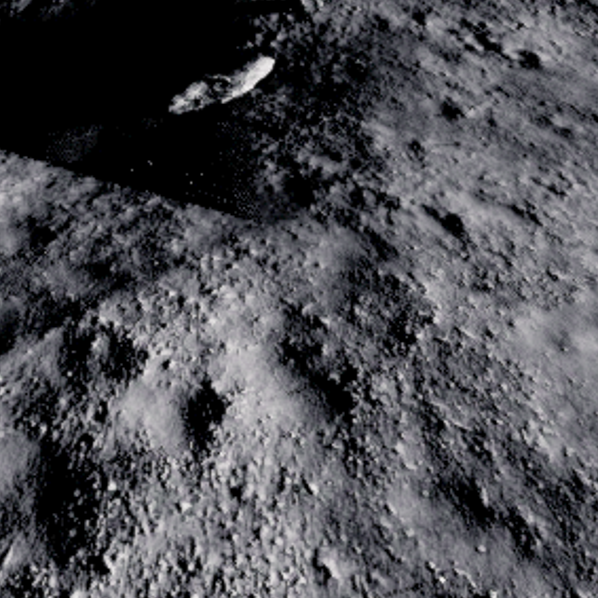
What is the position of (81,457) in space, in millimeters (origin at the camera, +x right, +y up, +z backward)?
(-1508, -1033, -5066)

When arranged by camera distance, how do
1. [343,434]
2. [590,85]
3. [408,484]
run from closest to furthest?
[408,484] → [343,434] → [590,85]

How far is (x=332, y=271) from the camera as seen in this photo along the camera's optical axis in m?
7.16

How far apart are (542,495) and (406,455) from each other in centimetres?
96

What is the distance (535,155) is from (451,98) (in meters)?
2.51

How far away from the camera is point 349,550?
4.77 meters

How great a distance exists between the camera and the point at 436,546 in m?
4.80

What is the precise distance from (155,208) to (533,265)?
4.57 meters

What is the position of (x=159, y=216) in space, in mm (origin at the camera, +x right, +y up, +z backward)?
(-1696, 1058, -8241)

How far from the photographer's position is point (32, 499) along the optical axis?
15.7 ft

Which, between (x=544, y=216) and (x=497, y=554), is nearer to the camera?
(x=497, y=554)

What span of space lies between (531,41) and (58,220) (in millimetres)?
12220

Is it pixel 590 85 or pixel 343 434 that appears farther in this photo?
pixel 590 85

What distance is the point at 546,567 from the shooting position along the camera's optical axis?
470cm

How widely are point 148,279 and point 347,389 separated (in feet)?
7.54

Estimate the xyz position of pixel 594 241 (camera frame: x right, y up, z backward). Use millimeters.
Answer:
(3508, 725, -7988)

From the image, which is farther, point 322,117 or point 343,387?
point 322,117

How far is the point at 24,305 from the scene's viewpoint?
6.46 metres

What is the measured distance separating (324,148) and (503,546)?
256 inches

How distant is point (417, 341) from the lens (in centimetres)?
633

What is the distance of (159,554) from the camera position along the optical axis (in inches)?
181

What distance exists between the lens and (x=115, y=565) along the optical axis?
14.8 ft

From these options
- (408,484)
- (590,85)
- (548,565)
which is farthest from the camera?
(590,85)
